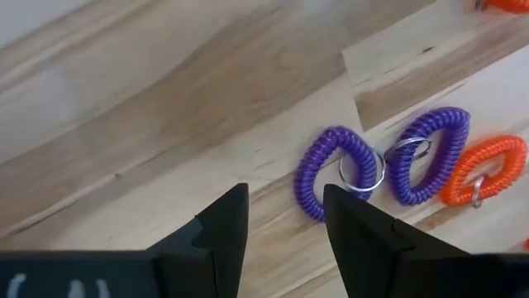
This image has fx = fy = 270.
> Compute the x-y correction (tool frame, no approach) needed to point the gripper at the purple spring keychain at (x=449, y=119). (in mm) A rough figure will do. Answer in a sentence.
Lining up the fingers on the purple spring keychain at (x=449, y=119) means moving them 90 millimetres to the right and 22 millimetres up.
> Would moving the gripper 80 millimetres in its pointing direction leave it still before the orange-red keychain at (x=507, y=145)?
No
> remaining TCP advance to the purple spring keychain at (x=449, y=119) (mm)? A rough figure will do. Answer in a sentence.
The remaining forward travel before the fingers are even with the purple spring keychain at (x=449, y=119) is 47 millimetres.
